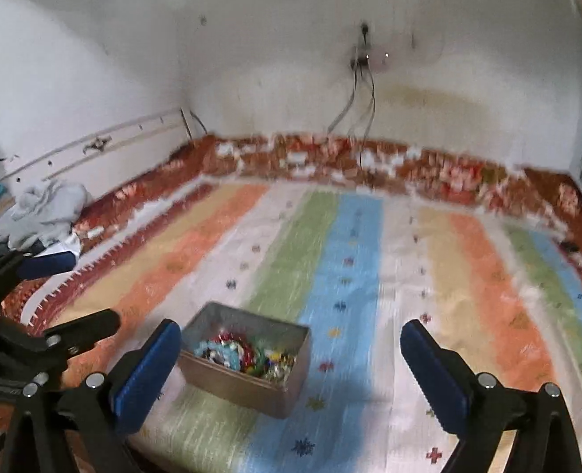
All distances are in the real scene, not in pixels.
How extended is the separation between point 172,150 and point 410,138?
1.135m

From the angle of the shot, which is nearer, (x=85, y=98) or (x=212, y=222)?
(x=212, y=222)

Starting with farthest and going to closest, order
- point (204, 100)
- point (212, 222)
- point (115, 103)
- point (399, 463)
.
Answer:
point (204, 100) → point (115, 103) → point (212, 222) → point (399, 463)

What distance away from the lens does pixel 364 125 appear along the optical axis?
111.7 cm

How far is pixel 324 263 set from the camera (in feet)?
1.689

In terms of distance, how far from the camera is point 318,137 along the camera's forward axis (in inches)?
46.84

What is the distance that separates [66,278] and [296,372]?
0.525 meters

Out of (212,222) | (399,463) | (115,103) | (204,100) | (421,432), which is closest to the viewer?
(399,463)

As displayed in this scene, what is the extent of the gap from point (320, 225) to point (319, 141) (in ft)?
2.202

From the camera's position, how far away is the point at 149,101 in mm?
1088

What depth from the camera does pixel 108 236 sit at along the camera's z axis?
61.0cm

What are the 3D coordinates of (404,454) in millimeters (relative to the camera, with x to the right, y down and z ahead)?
(120, 227, 198)

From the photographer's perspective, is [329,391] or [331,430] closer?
[331,430]

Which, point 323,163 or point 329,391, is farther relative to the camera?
point 323,163

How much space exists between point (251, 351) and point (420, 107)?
113.5 cm

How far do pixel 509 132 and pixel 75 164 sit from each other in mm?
1806

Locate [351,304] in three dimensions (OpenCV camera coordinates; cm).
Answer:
(9.7, 10.8, 41.8)

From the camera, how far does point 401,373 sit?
29.4 cm

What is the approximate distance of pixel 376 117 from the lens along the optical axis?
1076 millimetres

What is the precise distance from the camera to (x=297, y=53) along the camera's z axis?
104.0 centimetres

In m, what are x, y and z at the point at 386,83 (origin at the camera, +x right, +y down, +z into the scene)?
(0.406, -0.661, 0.982)

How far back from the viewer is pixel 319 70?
1051 millimetres

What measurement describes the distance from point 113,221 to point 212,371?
646 millimetres
